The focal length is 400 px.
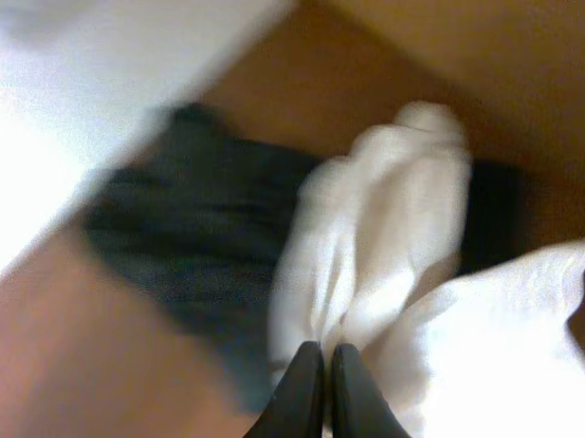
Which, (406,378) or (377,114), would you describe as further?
(377,114)

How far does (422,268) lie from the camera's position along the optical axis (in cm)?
24.9

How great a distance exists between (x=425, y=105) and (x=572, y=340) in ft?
0.65

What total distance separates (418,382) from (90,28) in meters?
0.38

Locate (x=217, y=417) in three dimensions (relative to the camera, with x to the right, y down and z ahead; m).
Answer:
(-0.054, 0.146, 0.294)

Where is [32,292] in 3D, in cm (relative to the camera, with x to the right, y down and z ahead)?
(-26.2, 7.5, 42.3)

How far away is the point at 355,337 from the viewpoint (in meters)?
0.24

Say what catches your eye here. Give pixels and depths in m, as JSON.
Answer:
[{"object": "dark garment", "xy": [195, 231], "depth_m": 0.340}, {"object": "white T-shirt", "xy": [429, 243], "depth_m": 0.254}]

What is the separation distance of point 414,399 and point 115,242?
0.946ft

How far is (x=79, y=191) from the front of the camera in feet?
1.47

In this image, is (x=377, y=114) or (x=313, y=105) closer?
(x=377, y=114)

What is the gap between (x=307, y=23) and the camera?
397mm

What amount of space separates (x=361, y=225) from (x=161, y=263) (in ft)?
0.57

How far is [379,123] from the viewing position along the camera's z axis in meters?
0.32

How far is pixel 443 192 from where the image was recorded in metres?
0.26

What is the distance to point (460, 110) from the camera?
0.974ft

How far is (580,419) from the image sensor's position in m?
0.19

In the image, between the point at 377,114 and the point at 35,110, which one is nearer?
the point at 377,114
